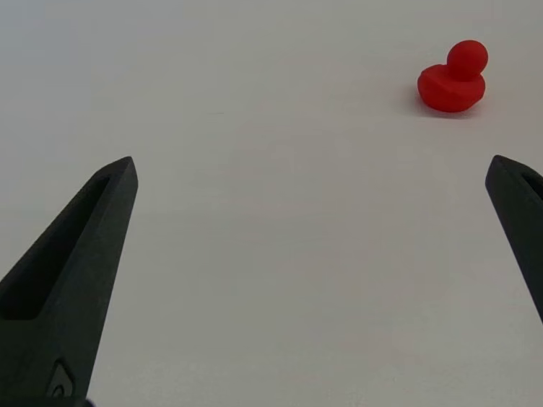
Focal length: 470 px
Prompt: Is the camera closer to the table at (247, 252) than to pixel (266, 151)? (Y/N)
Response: Y

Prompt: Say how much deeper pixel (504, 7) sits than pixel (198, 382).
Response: About 299 mm

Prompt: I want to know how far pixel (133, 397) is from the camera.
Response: About 179 mm

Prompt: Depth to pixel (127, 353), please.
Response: About 193 mm

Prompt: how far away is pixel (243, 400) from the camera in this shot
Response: About 179 mm

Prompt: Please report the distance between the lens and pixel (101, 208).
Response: About 97 mm

